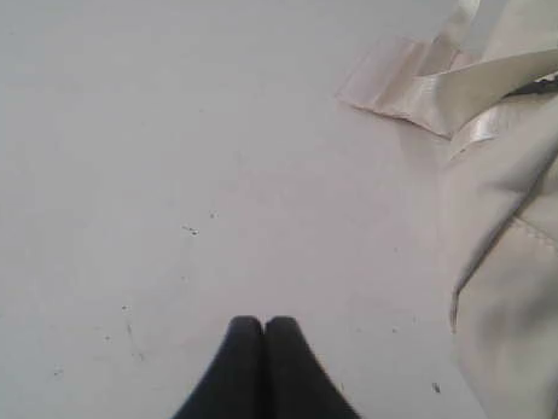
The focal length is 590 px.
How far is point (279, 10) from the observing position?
1.732 feet

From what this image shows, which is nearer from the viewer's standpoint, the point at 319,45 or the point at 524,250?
the point at 524,250

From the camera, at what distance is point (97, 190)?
339 millimetres

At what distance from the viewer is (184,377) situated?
25.5 centimetres

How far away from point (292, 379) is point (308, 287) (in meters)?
0.20

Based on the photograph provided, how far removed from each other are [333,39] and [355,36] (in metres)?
0.02

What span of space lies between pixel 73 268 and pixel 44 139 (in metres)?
0.12

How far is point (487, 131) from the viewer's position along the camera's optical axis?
0.898 ft

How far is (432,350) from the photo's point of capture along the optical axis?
0.888ft

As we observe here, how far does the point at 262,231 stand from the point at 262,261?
2.2 centimetres

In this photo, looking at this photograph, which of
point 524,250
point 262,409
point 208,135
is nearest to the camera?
point 262,409

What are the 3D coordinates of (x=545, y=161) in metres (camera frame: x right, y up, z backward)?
(0.102, 0.019, -0.235)

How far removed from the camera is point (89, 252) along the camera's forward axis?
30.4 centimetres

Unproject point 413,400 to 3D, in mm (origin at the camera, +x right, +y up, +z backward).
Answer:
(56, -80, -254)

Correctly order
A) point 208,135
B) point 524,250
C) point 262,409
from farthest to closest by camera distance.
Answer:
1. point 208,135
2. point 524,250
3. point 262,409

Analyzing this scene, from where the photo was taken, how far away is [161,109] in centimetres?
40.4

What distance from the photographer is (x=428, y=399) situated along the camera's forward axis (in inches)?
10.04

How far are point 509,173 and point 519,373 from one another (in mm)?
80

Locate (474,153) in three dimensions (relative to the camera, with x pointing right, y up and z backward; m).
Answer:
(0.089, 0.026, -0.277)

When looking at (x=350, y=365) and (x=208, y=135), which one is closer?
(x=350, y=365)

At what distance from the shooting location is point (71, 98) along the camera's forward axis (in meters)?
0.41

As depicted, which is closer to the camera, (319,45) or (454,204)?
(454,204)

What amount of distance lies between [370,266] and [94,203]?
15.5 cm
